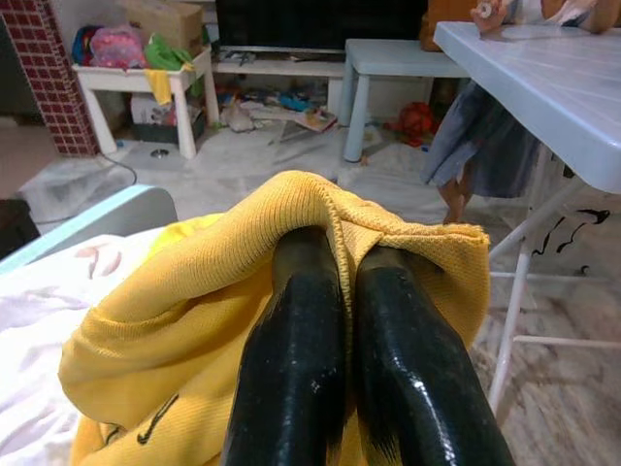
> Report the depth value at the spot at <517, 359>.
Roughly 1041 millimeters
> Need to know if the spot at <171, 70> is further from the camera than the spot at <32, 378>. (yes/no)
Yes
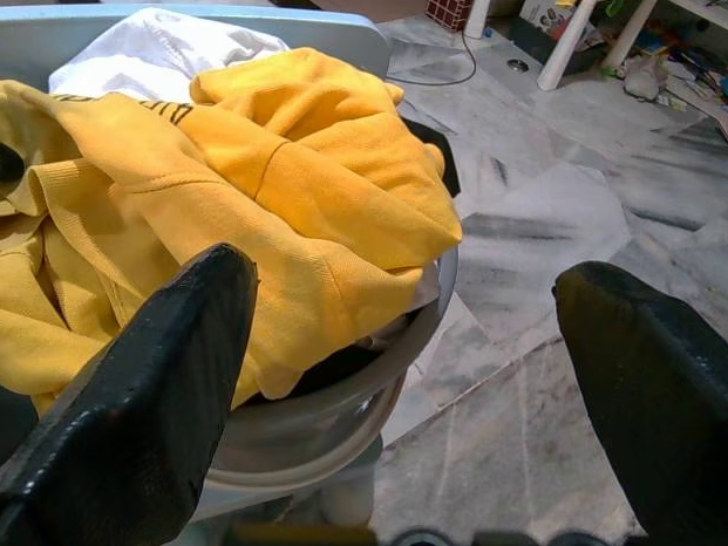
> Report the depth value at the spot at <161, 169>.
Roughly 226 millimeters
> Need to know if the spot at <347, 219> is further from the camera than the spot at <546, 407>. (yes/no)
No
